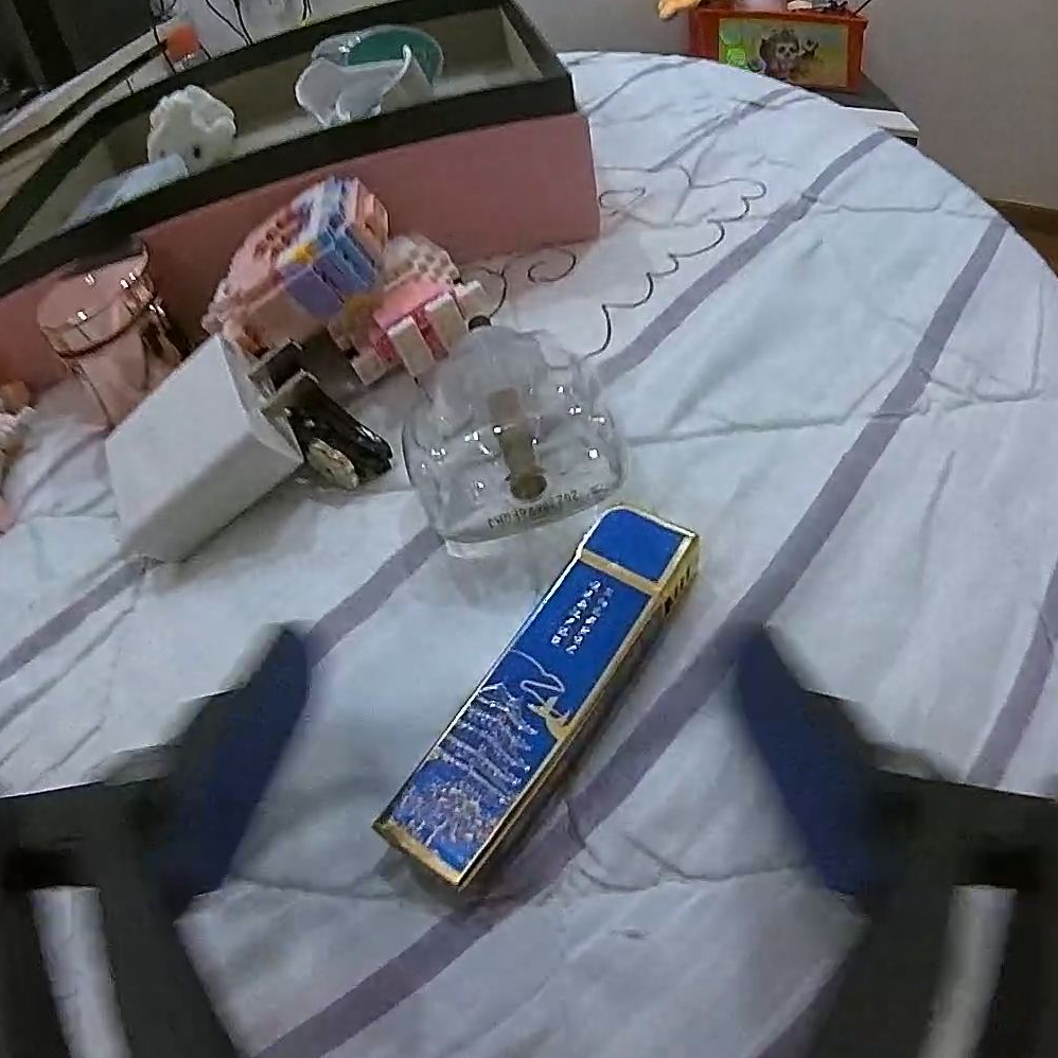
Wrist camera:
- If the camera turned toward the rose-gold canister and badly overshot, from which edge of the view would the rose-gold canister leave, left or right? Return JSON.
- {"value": "right"}
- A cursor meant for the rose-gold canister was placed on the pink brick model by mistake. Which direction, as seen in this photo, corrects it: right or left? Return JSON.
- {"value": "left"}
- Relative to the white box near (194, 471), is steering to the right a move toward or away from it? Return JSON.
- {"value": "away from"}
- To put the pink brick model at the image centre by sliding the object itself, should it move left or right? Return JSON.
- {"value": "right"}
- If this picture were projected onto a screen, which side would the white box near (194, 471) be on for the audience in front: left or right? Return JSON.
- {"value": "left"}
